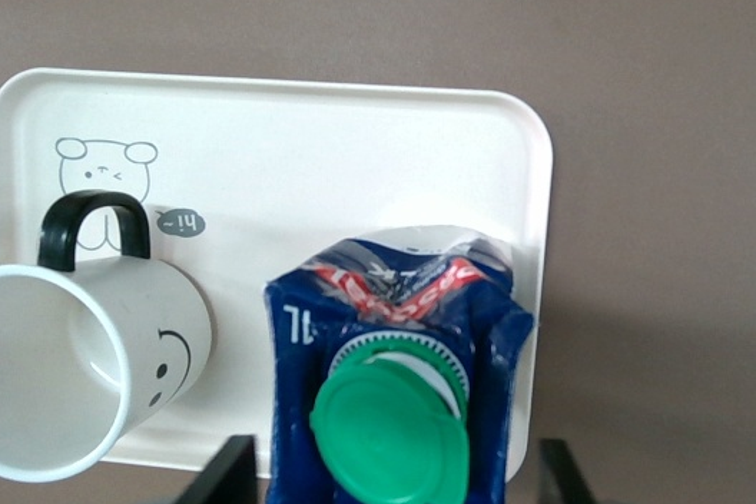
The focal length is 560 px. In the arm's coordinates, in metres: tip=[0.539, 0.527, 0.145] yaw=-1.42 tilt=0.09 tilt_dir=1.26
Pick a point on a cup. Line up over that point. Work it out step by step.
Cup: at (89, 347)
Where the gripper would land: (402, 458)
Offset right in the picture ≈ -0.194 m
Offset up in the picture ≈ 0.001 m
Picture right, in the arm's axes = (cos(yaw), sin(yaw)) = (cos(-1.42), sin(-1.42)) = (0.150, -0.989)
Picture up, in the arm's axes = (-sin(yaw), cos(yaw)) = (0.989, 0.150)
Move = offset right · picture right + offset up · picture up = -0.194 · (0.150, -0.989) + 0.001 · (0.989, 0.150) = (-0.028, 0.192) m
Goal = tip + move = (0.539, 0.527) + (-0.028, 0.192) = (0.511, 0.719) m
Length of the move = √((-0.028)² + 0.192²) = 0.194 m
Already lined up (within 0.02 m)? 0.194 ≥ 0.02, so no
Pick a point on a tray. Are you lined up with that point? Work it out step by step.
Tray: at (252, 175)
Where the gripper would land: (402, 458)
Offset right in the picture ≈ -0.101 m
Offset up in the picture ≈ 0.095 m
Picture right, in the arm's axes = (cos(yaw), sin(yaw)) = (cos(-1.42), sin(-1.42)) = (0.150, -0.989)
Picture up, in the arm's axes = (-sin(yaw), cos(yaw)) = (0.989, 0.150)
Move = offset right · picture right + offset up · picture up = -0.101 · (0.150, -0.989) + 0.095 · (0.989, 0.150) = (0.079, 0.114) m
Goal = tip + move = (0.539, 0.527) + (0.079, 0.114) = (0.618, 0.641) m
Length of the move = √(0.079² + 0.114²) = 0.139 m
Lined up (within 0.02 m)? 0.139 ≥ 0.02, so no
